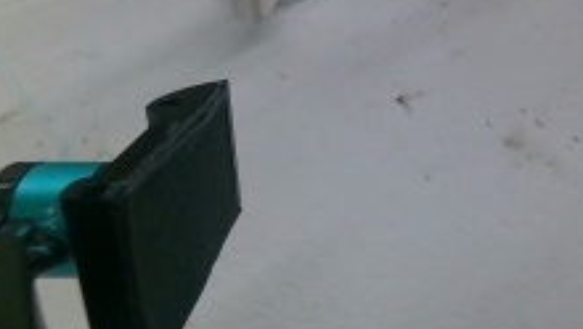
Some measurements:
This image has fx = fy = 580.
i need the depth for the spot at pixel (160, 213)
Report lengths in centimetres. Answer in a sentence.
Relative to the camera, the spot at pixel (160, 213) sits at a depth of 8.2 centimeters.
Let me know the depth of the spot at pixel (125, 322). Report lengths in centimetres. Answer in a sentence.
The depth at the spot at pixel (125, 322) is 7.9 centimeters.
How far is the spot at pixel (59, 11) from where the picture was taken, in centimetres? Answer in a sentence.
The spot at pixel (59, 11) appears at a camera distance of 33.3 centimeters.
